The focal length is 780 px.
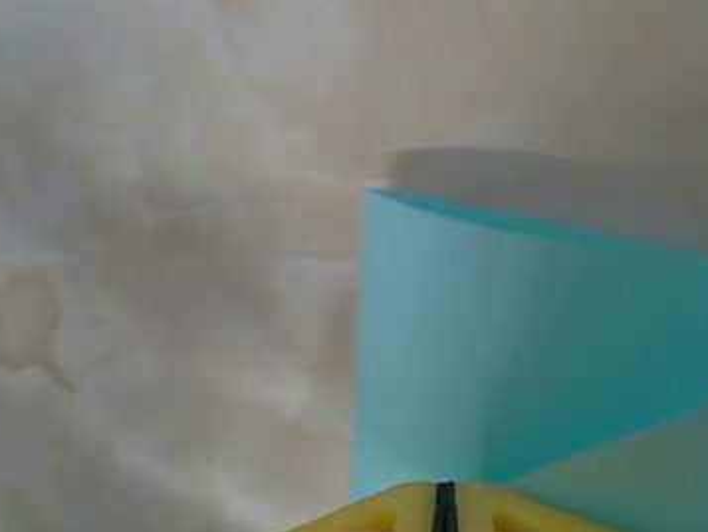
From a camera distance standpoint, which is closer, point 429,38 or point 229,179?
point 429,38

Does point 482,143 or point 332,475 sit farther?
point 332,475

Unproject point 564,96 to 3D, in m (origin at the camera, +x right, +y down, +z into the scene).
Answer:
(0.025, -0.020, 0.091)

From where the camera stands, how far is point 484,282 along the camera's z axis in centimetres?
10.2

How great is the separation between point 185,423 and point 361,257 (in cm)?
5.8

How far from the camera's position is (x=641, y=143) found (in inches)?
3.39

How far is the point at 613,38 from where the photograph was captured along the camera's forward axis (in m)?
0.086

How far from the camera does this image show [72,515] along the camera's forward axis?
0.622ft

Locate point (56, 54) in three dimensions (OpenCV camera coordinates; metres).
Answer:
(-0.060, -0.043, 0.164)

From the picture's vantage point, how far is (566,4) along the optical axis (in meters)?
0.089

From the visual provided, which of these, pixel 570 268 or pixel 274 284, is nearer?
pixel 570 268

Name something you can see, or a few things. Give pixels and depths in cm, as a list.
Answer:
- paper [603, 338]: 9.1 cm

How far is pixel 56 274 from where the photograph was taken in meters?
0.177

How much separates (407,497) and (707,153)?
0.163ft

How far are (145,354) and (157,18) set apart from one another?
0.064 metres

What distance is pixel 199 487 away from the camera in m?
0.155

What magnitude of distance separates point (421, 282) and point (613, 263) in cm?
2.9

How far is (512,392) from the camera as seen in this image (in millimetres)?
101
